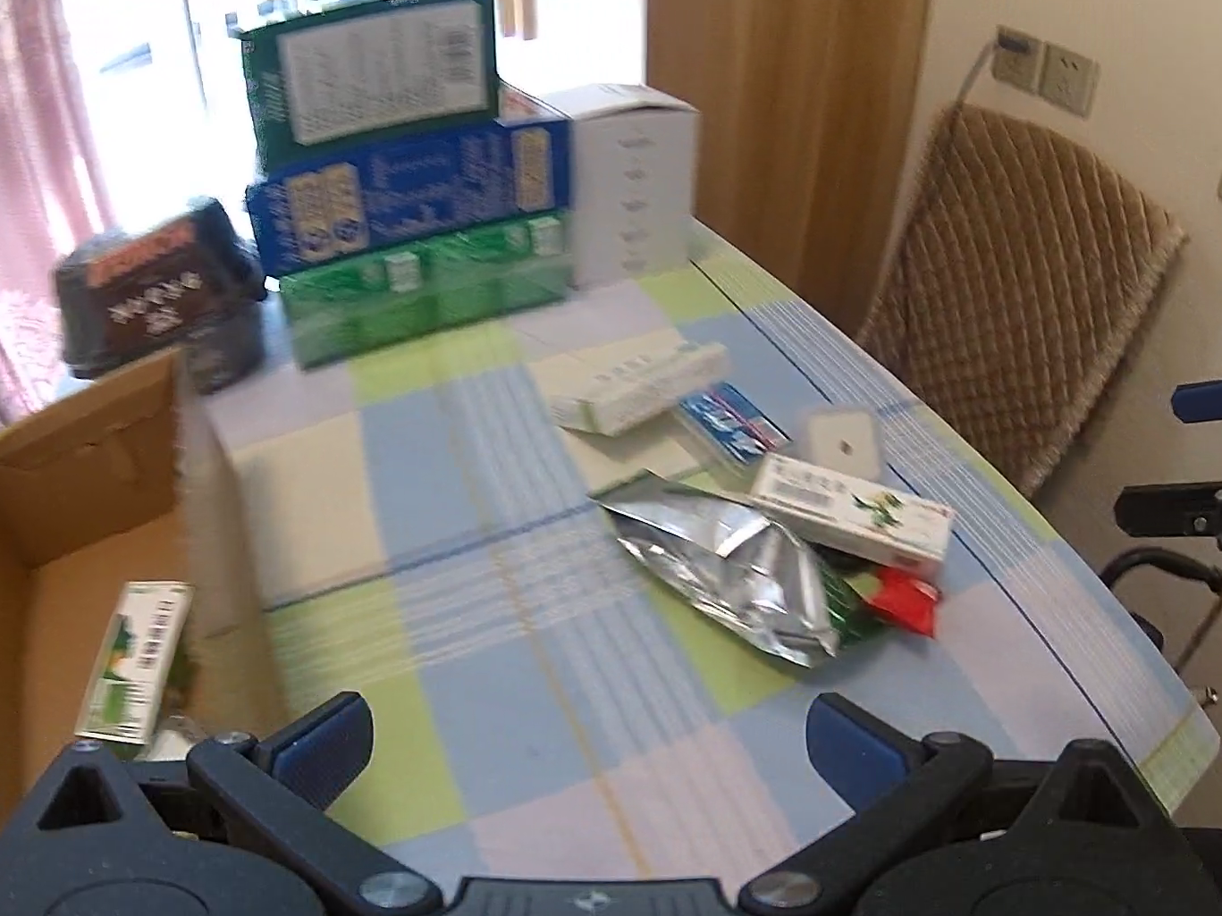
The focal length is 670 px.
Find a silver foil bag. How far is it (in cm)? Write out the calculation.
Pixel: (720, 553)
Endpoints: (695, 608), (758, 511)
Size in pixels = √((758 - 695)² + (608 - 511)²) = 116 px
Real size ≈ 6.7 cm
Distance from the camera = focal length × real size / size in pixels = 670 × 6.7 / 116 = 38.7 cm
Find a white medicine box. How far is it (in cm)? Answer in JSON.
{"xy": [636, 138], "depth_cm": 53.2}
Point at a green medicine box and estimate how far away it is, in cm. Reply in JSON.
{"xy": [368, 70], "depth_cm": 38.9}
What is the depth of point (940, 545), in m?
0.359
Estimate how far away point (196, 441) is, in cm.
34.0
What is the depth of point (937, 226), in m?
0.830
